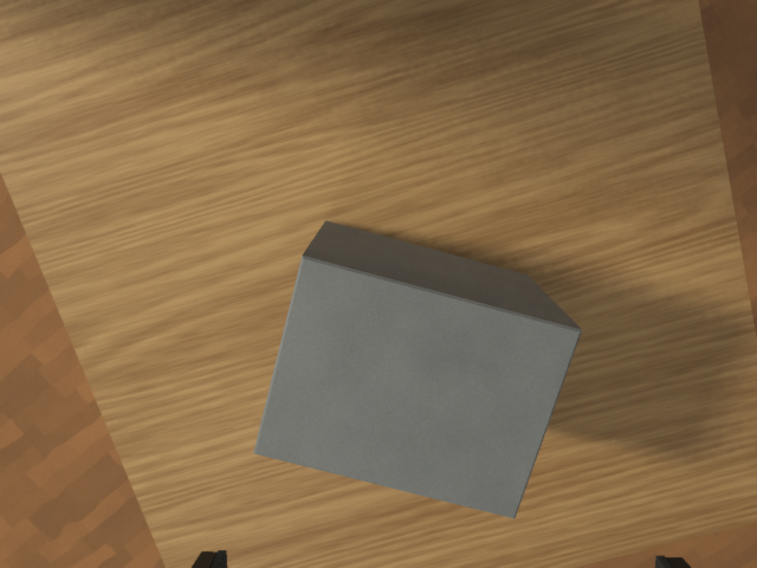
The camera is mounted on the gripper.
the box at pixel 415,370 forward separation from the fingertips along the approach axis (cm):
7.5
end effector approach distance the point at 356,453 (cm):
7.6
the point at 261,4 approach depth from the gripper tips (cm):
15.4
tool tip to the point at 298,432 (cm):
8.6
